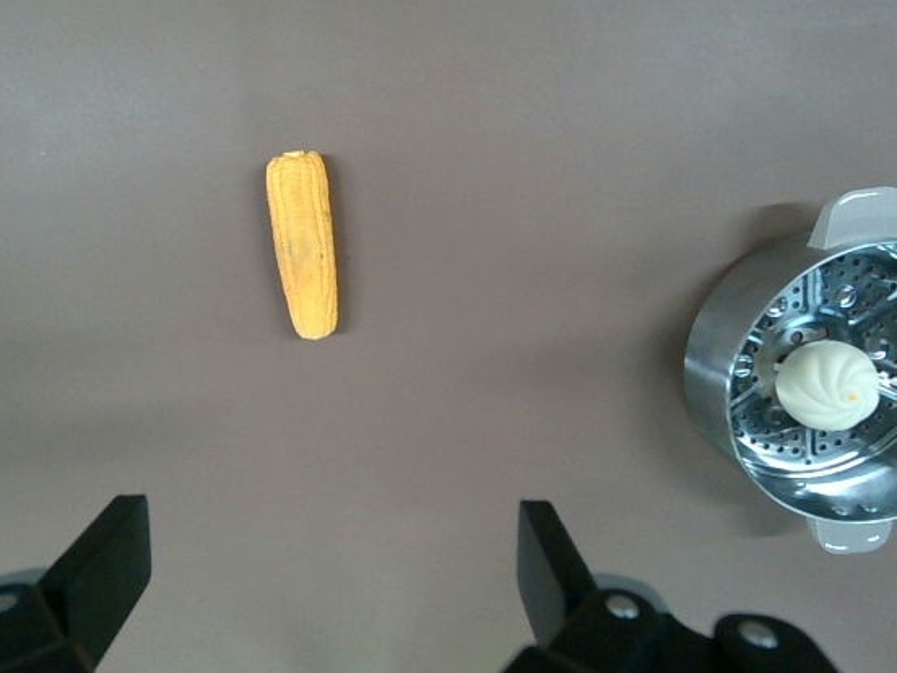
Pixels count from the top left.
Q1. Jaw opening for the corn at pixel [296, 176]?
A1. 46 millimetres

